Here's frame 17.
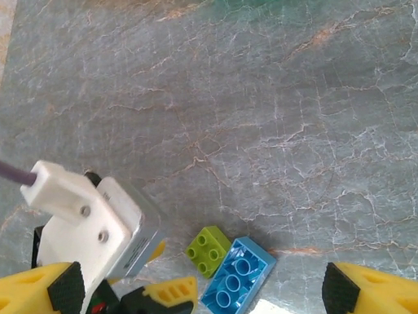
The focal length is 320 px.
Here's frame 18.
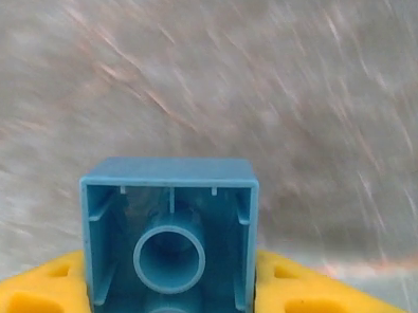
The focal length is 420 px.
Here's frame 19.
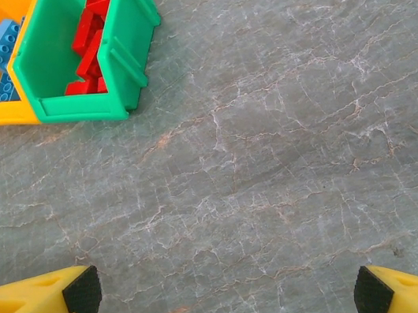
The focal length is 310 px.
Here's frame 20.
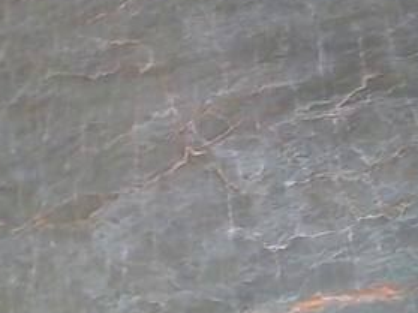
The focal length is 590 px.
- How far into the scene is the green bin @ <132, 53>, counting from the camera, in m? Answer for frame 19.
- ~0.35 meters.
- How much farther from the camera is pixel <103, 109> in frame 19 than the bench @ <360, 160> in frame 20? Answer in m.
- 0.07 meters.
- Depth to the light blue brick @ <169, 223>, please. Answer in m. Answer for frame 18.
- ~0.07 meters.
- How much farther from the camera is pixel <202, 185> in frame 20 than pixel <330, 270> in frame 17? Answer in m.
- 0.22 meters.
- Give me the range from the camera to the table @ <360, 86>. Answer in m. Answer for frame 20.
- ~0.27 meters.
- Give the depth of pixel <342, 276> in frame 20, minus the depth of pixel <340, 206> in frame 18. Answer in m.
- 0.11 meters.
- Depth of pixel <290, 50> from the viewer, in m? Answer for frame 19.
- ~0.32 meters.
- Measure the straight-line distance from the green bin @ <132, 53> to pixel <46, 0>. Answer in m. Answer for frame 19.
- ~0.13 meters.
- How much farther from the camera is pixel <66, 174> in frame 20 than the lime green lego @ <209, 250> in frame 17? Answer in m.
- 0.11 meters.
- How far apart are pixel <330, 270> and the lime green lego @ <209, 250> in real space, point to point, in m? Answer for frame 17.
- ~0.19 meters.
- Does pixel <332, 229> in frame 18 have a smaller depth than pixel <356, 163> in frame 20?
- Yes.
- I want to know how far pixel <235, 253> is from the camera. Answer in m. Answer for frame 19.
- ~0.27 meters.
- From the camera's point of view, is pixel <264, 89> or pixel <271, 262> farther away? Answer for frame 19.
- Pixel <264, 89>.
